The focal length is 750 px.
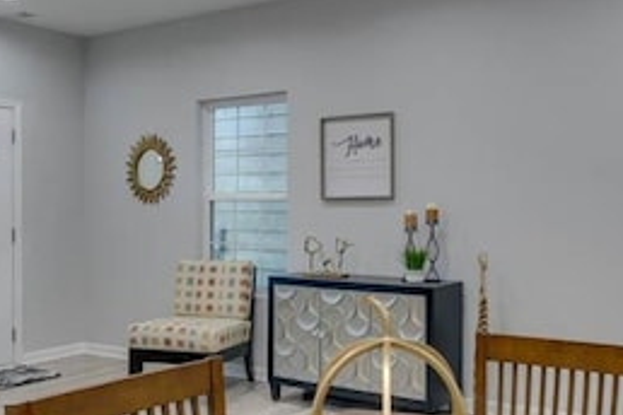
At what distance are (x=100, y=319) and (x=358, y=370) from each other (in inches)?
107

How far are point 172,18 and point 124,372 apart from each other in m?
2.67

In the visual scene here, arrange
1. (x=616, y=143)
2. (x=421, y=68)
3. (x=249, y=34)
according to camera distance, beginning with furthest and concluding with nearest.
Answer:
(x=249, y=34) → (x=421, y=68) → (x=616, y=143)

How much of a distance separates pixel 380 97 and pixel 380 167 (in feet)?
1.47

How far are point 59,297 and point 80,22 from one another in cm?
219

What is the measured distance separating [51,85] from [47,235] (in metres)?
1.20

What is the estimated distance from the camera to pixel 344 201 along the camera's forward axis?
4941 millimetres

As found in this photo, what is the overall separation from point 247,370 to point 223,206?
129 cm

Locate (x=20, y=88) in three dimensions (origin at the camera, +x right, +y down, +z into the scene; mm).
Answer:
(-2217, -917, 5963)

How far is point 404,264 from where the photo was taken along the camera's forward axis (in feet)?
14.8

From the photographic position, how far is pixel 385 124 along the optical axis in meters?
4.72

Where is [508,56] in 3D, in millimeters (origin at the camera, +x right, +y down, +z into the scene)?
(1144, -871, 4236)

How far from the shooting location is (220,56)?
557 cm

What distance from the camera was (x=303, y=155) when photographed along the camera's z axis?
514 centimetres

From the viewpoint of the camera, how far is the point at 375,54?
188 inches

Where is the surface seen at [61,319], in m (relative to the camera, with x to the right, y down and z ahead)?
(-2.00, 0.91, 6.22)

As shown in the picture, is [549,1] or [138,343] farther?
[138,343]

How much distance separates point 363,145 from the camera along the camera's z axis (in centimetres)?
481

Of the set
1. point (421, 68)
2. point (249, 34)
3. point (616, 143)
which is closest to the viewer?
point (616, 143)

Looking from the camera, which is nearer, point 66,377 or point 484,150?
point 484,150

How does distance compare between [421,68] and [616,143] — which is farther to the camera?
[421,68]

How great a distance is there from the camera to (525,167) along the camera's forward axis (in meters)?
4.16

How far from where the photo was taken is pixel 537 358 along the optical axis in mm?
1711
